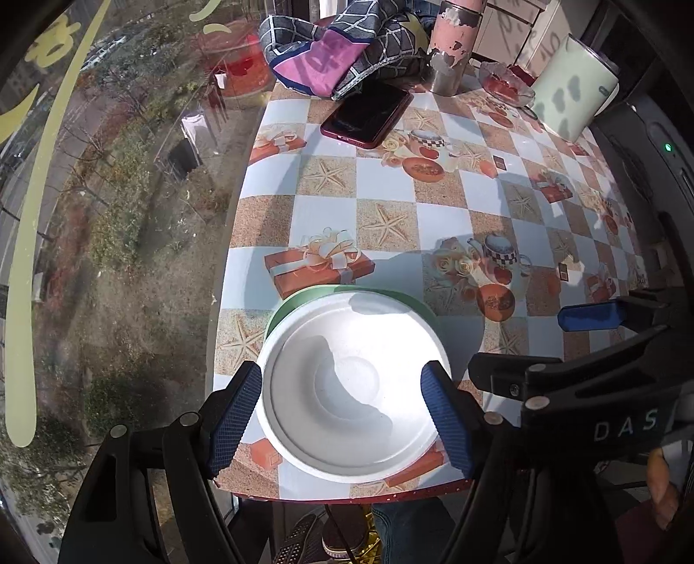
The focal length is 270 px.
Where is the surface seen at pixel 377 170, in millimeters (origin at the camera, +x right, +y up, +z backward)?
(43, 149, -292)

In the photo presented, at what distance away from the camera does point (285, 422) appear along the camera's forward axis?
172 millimetres

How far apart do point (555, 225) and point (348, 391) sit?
1.212 ft

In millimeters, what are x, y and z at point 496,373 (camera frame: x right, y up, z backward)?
(68, -34, -98)

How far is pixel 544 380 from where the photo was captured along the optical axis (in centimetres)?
6.9

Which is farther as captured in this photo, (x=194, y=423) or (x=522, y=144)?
(x=522, y=144)

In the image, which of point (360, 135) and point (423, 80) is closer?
point (360, 135)

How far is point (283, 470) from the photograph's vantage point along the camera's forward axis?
0.21 meters

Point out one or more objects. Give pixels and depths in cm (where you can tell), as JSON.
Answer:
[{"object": "white bowl", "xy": [351, 386], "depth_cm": 20.9}, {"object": "green plate", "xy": [295, 304]}]

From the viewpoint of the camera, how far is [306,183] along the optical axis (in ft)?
0.92

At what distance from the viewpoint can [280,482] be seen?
202 mm

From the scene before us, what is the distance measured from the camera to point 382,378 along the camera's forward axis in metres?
0.21

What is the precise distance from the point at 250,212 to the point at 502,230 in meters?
0.30

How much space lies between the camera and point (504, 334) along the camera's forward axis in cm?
24.8

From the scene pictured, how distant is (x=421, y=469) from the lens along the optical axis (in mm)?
209

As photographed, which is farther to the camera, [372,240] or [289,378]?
[372,240]

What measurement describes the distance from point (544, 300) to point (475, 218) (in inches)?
5.36

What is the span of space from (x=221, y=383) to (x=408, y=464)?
0.587ft
